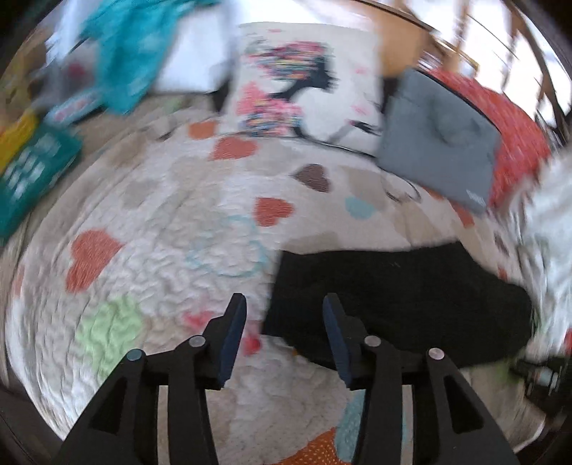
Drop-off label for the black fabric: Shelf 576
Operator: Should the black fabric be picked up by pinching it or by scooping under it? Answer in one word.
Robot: Pinching
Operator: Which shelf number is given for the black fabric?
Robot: Shelf 576
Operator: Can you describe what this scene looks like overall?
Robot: A piece of black fabric lies on a light bedspread printed with colourful shapes. Behind it are cushions and other soft items in white, grey, red and teal. Dark gripper fingers reach in from the bottom of the view.
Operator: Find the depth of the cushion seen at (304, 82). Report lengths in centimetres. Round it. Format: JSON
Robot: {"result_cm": 37}
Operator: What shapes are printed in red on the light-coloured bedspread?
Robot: Hearts
